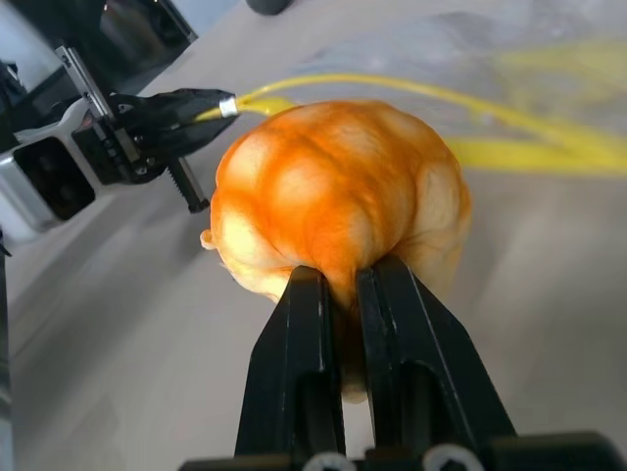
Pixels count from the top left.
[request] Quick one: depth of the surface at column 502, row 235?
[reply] Roughly 16.5 cm.
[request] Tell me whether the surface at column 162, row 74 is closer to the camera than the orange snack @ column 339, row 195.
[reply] no
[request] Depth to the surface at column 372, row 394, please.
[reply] It's about 6.3 cm away.
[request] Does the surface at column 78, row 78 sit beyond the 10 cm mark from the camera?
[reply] yes
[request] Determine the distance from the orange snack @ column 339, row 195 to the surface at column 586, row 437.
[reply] Estimated: 5.3 cm.
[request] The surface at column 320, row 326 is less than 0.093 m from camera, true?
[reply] yes
